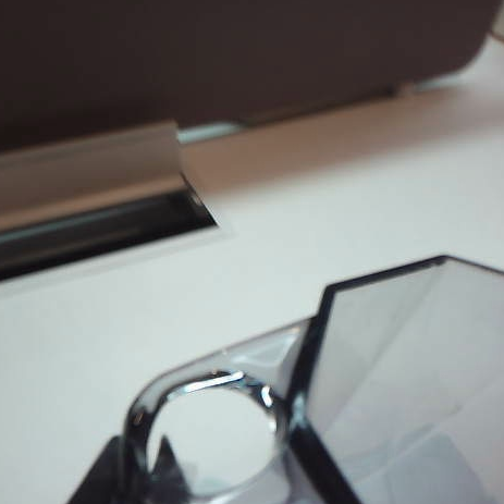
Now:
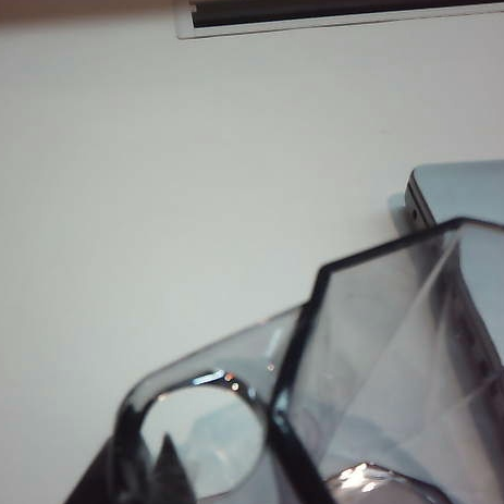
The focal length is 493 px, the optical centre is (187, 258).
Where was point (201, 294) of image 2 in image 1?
out of view
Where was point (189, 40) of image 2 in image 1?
out of view
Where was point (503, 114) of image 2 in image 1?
[13, 470]
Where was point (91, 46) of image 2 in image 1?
out of view
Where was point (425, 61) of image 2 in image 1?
out of view
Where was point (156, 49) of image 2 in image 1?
out of view
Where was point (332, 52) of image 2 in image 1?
out of view
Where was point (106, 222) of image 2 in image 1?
out of view
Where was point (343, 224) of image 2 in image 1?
out of view
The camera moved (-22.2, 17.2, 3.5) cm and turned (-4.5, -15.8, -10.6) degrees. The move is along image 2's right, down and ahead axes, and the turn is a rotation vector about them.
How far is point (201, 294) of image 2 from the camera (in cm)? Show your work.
Same point in image 1: out of view, so can't triangulate
Depth by eye: about 21.8 cm
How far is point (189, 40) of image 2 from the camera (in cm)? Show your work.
Same point in image 1: out of view, so can't triangulate
Depth by eye: about 38.1 cm
